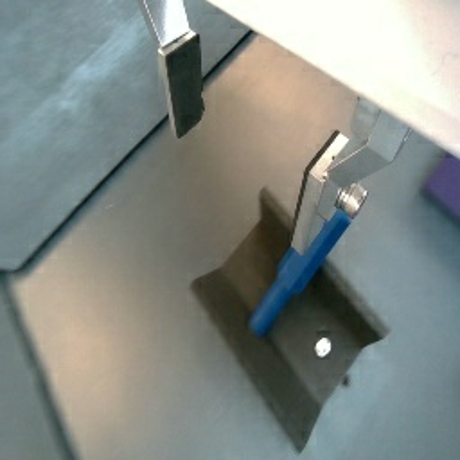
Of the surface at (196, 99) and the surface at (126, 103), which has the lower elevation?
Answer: surface at (126, 103)
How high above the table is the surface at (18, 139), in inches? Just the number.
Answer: 2
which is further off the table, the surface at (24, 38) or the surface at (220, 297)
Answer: surface at (24, 38)
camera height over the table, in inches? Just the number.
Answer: 10
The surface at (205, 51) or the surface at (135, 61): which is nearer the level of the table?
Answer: surface at (205, 51)
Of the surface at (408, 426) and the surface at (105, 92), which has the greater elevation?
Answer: surface at (105, 92)
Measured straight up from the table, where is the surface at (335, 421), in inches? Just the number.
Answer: 0
